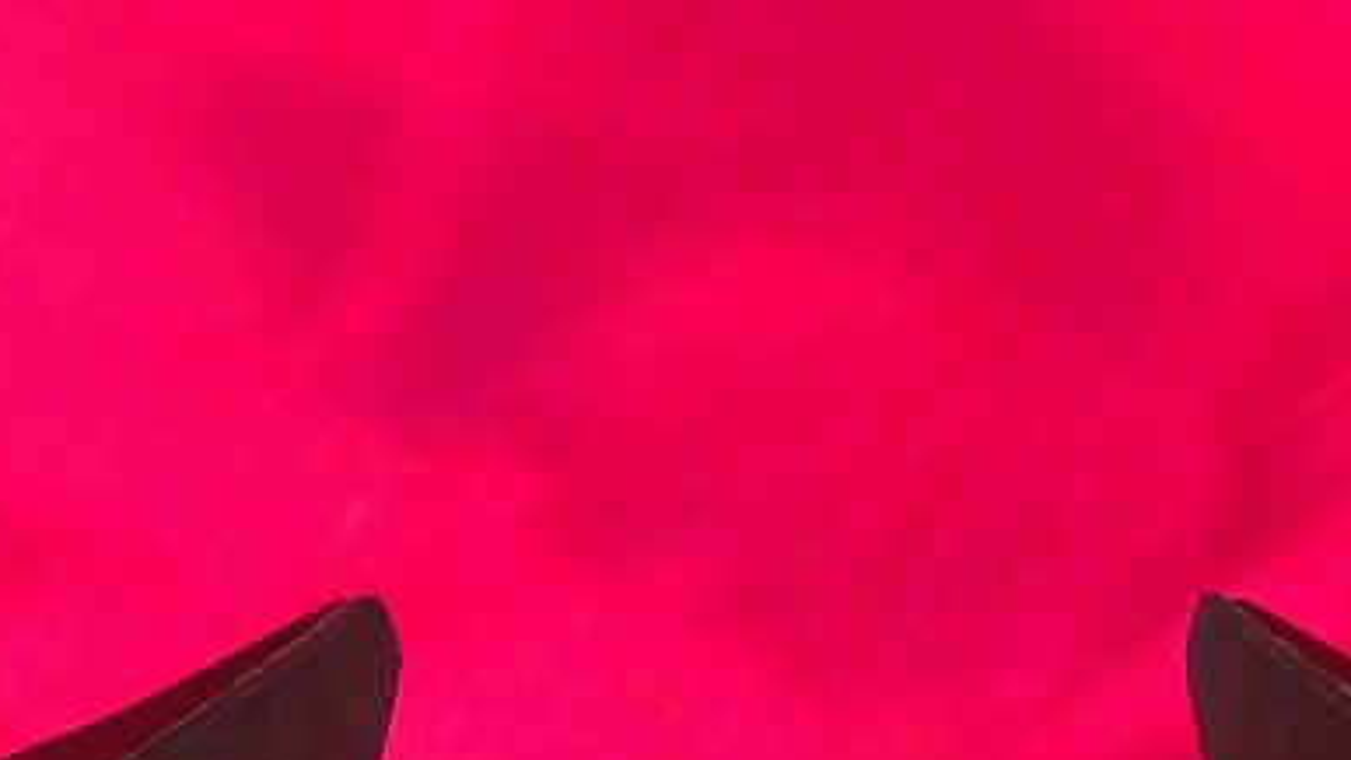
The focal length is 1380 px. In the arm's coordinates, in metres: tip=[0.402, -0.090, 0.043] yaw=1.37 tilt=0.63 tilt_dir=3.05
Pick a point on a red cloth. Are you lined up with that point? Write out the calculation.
Red cloth: pixel (775, 162)
Spot straight below the gripper: (802, 564)
Gap right in the picture ≈ -0.003 m
Gap up in the picture ≈ 0.048 m
Picture right, in the arm's axes = (cos(yaw), sin(yaw)) = (cos(1.37), sin(1.37)) = (0.199, 0.980)
Picture up, in the arm's axes = (-sin(yaw), cos(yaw)) = (-0.980, 0.199)
Move = gap right × picture right + gap up × picture up = -0.003 × (0.199, 0.980) + 0.048 × (-0.980, 0.199) = (-0.048, 0.007) m
New position = tip + move = (0.402, -0.090) + (-0.048, 0.007) = (0.354, -0.083) m
Length of the move = √((-0.048)² + 0.007²) = 0.049 m
Lined up (within 0.02 m)? 0.049 ≥ 0.02, so no
